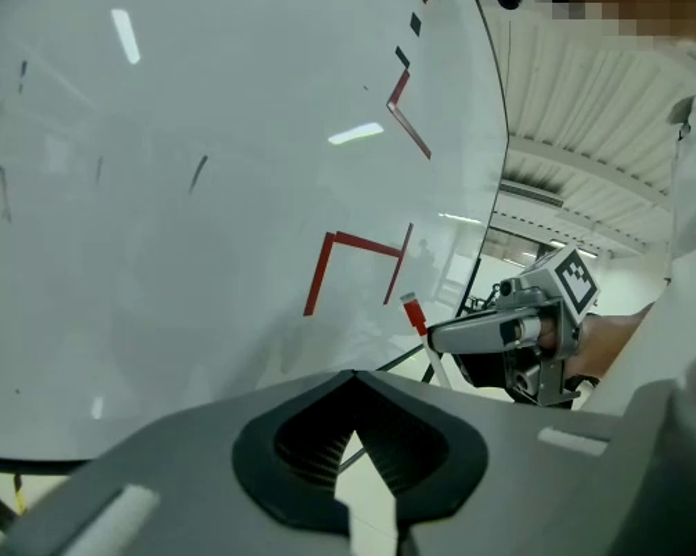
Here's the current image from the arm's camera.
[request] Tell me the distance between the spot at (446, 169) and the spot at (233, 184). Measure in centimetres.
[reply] 33 cm.
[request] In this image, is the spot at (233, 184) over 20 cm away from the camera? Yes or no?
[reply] No.
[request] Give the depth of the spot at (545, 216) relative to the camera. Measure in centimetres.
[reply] 300 cm.
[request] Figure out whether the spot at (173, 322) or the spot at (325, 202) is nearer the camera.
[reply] The spot at (173, 322).
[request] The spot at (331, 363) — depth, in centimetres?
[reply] 26 cm.
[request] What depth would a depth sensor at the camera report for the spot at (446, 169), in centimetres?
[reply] 31 cm.
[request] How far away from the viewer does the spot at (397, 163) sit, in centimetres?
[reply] 21 cm.
